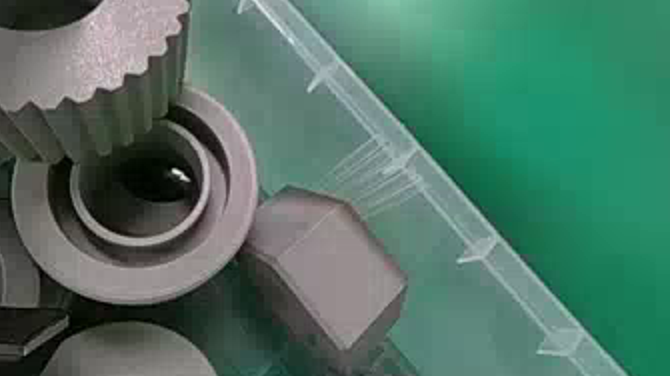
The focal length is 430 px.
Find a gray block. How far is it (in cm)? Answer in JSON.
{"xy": [329, 277], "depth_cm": 19.7}
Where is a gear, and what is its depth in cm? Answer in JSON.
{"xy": [55, 61], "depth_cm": 13.8}
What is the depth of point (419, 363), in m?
0.27
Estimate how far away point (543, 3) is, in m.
0.45
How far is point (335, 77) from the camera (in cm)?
17.9
